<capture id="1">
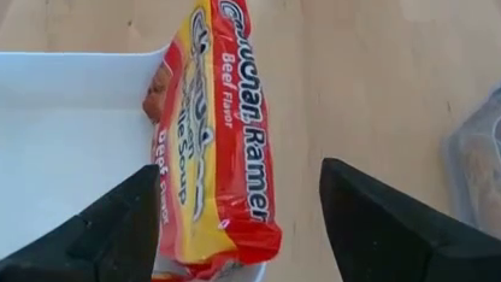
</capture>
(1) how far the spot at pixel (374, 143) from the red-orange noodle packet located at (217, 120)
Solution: 17.9 cm
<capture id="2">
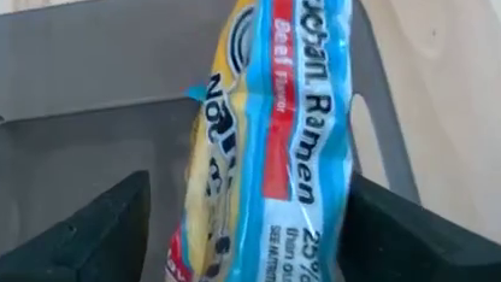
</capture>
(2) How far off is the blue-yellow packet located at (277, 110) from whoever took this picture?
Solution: 8.1 cm
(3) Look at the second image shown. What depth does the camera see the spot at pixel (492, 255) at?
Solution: 6.7 cm
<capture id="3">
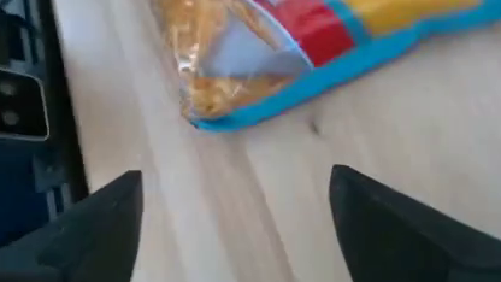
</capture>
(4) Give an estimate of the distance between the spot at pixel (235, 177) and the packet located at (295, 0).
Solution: 7.2 cm
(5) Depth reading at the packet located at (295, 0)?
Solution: 13.1 cm
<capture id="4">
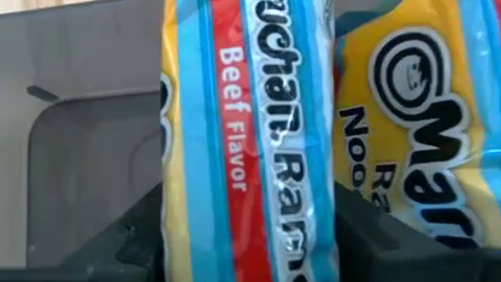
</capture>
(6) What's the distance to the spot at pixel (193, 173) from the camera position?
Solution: 6.2 cm
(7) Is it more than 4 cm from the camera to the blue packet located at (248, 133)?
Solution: Yes
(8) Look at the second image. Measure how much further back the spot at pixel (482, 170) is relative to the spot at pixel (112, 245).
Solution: 10.6 cm
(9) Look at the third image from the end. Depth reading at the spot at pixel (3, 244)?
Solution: 17.0 cm
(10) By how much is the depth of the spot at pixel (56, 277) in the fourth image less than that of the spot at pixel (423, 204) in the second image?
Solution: 13.7 cm
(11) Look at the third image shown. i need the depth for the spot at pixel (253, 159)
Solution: 15.9 cm
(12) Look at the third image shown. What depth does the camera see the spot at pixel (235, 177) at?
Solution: 16.1 cm
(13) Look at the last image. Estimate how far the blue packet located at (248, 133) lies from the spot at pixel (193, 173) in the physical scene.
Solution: 1.1 cm
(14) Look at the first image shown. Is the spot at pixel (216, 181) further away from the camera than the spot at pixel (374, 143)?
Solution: No
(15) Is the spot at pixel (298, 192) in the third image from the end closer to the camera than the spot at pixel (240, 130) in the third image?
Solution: Yes
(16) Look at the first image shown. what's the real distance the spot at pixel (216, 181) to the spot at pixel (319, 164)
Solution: 15.2 cm
